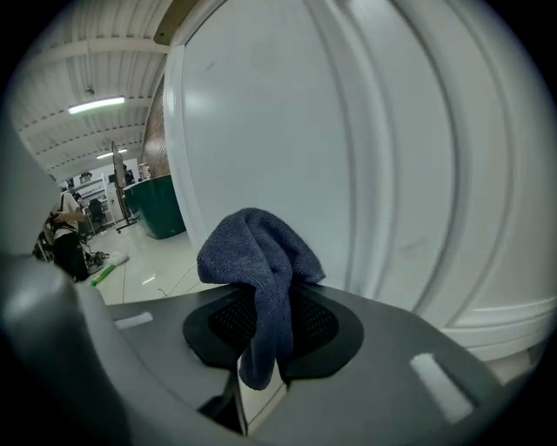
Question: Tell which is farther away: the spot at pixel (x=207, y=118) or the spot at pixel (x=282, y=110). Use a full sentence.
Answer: Comparing the spot at pixel (x=207, y=118) with the spot at pixel (x=282, y=110), the object at greater depth is the spot at pixel (x=207, y=118).

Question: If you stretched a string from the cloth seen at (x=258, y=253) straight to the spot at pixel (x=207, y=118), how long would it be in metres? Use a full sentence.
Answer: The real-world distance between the cloth seen at (x=258, y=253) and the spot at pixel (x=207, y=118) is approximately 0.143 m.

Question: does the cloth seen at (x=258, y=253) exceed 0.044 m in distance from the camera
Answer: Yes

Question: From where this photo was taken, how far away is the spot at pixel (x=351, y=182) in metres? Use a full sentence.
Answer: The camera sees the spot at pixel (x=351, y=182) at a depth of 0.064 m.

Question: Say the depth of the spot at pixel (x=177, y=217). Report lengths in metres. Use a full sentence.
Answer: The spot at pixel (x=177, y=217) appears at a camera distance of 0.999 m.

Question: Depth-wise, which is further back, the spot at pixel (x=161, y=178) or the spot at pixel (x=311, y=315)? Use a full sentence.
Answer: Looking at the spot at pixel (x=161, y=178) and the spot at pixel (x=311, y=315), the one further back is the spot at pixel (x=161, y=178).

